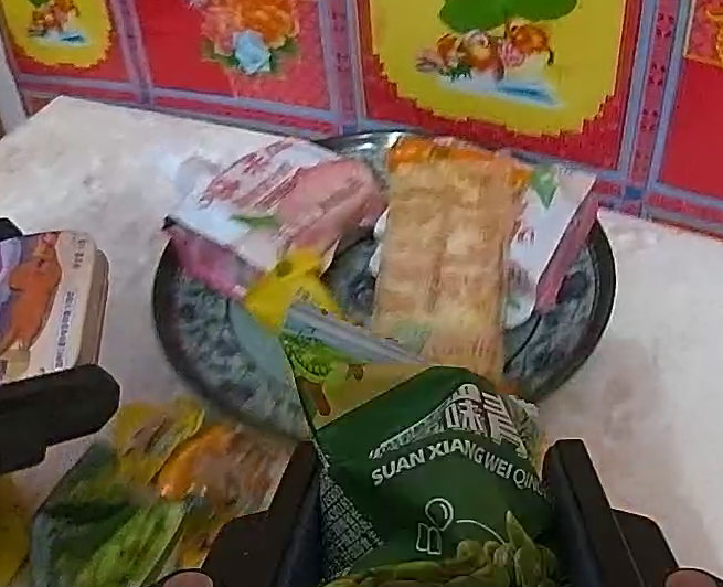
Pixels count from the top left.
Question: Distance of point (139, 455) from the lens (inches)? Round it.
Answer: 8 inches

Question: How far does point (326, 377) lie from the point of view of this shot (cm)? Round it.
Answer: 11 centimetres

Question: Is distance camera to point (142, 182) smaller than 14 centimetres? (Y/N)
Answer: N

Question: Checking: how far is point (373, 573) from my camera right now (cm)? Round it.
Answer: 8 centimetres

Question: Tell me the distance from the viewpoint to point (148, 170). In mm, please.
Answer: 346 millimetres

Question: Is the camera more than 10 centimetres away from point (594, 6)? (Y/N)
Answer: Y

